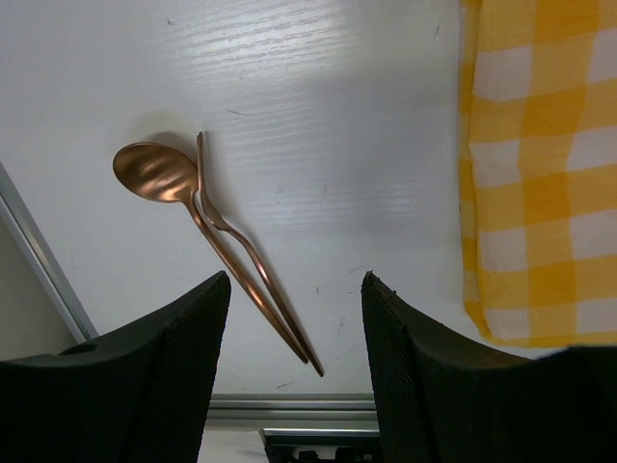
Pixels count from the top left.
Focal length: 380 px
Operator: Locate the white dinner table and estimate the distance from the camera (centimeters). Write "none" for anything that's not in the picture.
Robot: x=318, y=87, 21cm
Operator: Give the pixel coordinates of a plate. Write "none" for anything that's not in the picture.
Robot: none
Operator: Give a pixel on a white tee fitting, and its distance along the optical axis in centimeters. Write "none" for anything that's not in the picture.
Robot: none
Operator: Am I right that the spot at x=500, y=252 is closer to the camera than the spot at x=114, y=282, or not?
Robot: yes
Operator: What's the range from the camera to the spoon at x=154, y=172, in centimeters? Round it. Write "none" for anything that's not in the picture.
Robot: roughly 23cm
